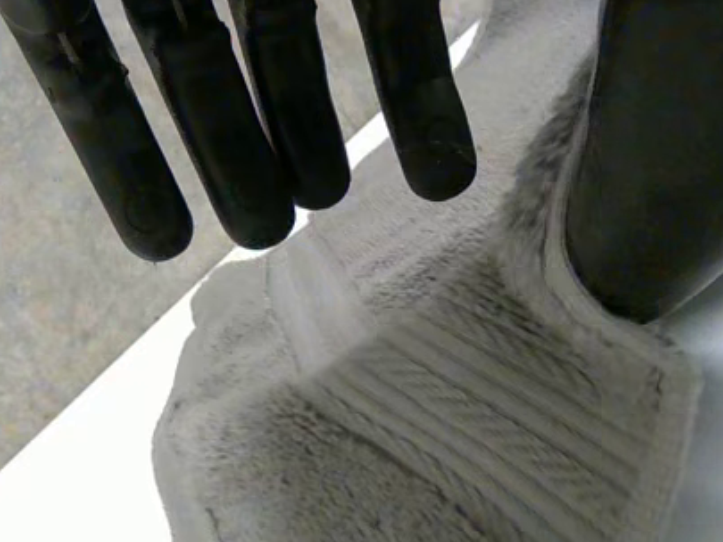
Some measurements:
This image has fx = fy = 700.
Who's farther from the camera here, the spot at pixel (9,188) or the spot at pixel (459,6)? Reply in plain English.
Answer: Of the spot at pixel (9,188) and the spot at pixel (459,6), the more remote from the camera is the spot at pixel (459,6).
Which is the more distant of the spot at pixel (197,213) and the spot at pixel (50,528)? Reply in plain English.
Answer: In terms of distance to the camera, between the spot at pixel (197,213) and the spot at pixel (50,528) the larger belongs to the spot at pixel (197,213).
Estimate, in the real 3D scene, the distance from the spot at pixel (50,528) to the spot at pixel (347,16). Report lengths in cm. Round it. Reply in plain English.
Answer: The estimated distance from the spot at pixel (347,16) to the spot at pixel (50,528) is 46cm.
